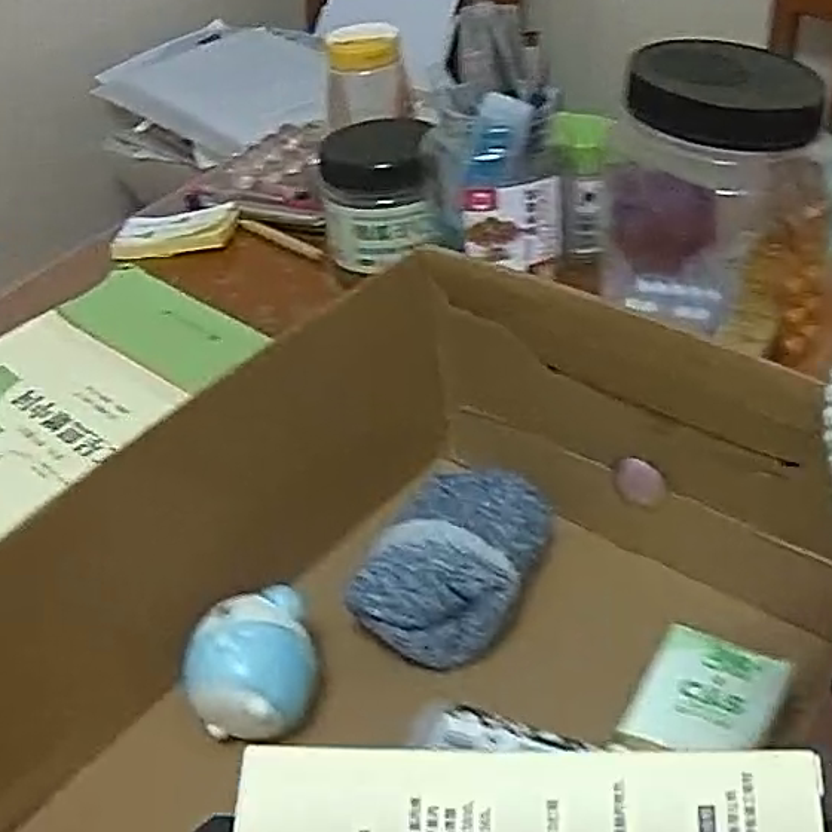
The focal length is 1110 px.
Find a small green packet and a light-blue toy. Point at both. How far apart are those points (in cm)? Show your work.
Small green packet: pixel (709, 685), depth: about 36.7 cm
Light-blue toy: pixel (248, 678), depth: about 35.0 cm
Offset in the image plane: about 15.1 cm
Depth offset = 36.7 - 35.0 = 1.7 cm
Straight-line distance = sqrt(offset in the image plane^2 + depth offset^2) = sqrt(15.1^2 + 1.7^2) = 15.2 cm
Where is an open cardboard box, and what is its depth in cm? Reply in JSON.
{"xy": [70, 589], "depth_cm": 33.0}
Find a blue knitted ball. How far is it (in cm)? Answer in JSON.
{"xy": [449, 566], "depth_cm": 38.0}
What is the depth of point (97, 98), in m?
1.263
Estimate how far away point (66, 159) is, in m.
1.268
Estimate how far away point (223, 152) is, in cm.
104.6
